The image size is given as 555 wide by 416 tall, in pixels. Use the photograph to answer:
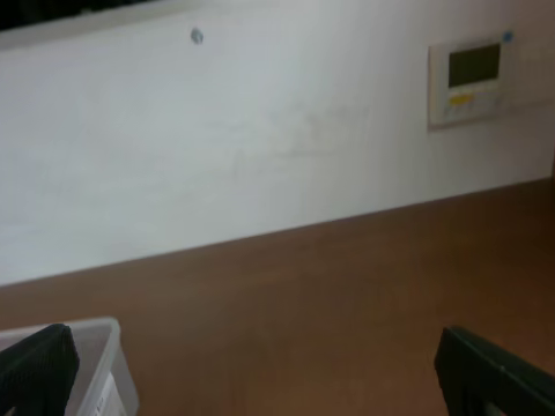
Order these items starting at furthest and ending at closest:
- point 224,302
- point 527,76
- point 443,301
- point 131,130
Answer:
point 527,76
point 131,130
point 224,302
point 443,301

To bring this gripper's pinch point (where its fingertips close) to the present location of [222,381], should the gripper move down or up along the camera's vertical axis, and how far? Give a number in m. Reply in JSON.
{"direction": "down", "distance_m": 0.148}

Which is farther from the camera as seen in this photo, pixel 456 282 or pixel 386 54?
pixel 386 54

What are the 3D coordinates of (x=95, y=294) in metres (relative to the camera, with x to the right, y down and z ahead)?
(-0.287, 0.136, 0.573)

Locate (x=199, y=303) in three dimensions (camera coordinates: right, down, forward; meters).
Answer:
(-0.109, 0.132, 0.515)

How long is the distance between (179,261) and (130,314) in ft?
0.434

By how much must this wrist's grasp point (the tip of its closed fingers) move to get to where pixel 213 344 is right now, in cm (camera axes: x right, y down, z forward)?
(-7.0, 12.8, 34.5)

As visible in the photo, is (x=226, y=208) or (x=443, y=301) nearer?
(x=443, y=301)

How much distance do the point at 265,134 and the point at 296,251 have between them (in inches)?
7.55

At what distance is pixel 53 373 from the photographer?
8.2 cm

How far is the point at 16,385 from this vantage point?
7.0cm

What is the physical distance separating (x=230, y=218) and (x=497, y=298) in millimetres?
399

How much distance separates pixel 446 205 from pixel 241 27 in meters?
0.452

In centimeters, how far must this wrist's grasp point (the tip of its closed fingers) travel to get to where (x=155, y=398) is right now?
35.2

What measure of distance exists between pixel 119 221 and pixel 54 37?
0.950 feet

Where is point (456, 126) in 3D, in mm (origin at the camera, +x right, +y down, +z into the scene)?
(292, -134, 633)

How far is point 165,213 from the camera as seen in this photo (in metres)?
0.624

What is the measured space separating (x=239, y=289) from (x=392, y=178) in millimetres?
325

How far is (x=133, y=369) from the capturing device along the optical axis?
1.385ft

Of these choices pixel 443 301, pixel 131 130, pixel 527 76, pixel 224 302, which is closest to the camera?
pixel 443 301

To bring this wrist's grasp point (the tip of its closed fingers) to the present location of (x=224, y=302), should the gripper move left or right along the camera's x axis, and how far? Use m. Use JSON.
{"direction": "left", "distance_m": 0.066}

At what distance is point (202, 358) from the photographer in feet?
1.387

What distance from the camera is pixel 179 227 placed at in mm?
639

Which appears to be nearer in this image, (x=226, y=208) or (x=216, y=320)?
(x=216, y=320)

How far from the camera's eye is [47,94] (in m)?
0.525

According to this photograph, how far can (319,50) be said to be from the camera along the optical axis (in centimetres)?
55.5

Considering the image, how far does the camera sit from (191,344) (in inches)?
17.51
